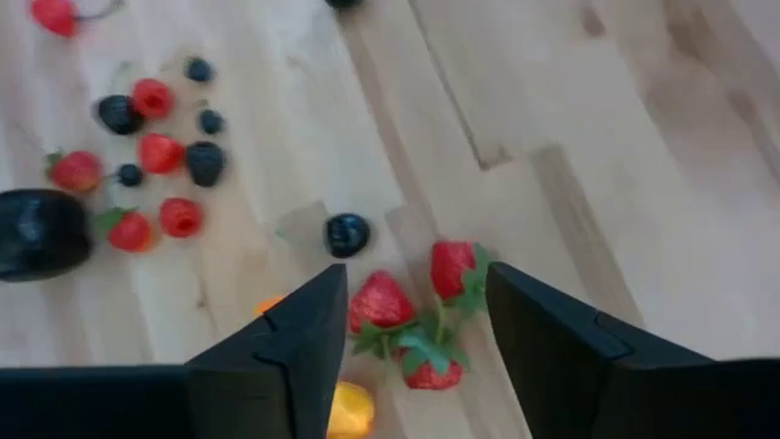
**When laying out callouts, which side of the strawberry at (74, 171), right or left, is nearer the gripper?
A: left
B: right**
B

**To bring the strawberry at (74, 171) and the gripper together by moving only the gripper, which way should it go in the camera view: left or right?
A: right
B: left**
B

